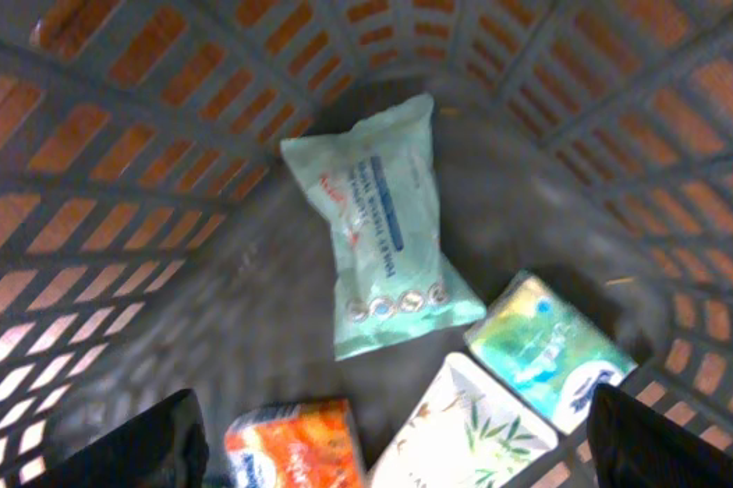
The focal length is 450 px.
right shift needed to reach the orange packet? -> no
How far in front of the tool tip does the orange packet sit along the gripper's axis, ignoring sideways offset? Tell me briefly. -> Around 11.3 centimetres to go.
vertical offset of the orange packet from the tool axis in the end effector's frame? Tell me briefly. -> Target offset 13.9 centimetres down.
